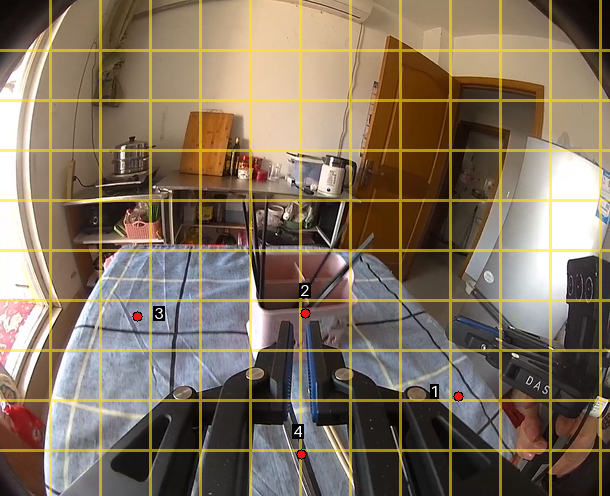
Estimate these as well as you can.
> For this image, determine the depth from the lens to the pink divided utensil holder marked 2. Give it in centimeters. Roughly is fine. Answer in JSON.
{"value_cm": 31}
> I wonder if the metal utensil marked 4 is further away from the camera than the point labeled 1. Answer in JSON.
{"value": false}
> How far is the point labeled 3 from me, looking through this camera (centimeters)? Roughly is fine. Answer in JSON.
{"value_cm": 34}
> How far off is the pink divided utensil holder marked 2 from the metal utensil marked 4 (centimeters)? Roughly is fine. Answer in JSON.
{"value_cm": 19}
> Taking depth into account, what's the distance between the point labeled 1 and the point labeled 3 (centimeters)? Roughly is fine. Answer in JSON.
{"value_cm": 60}
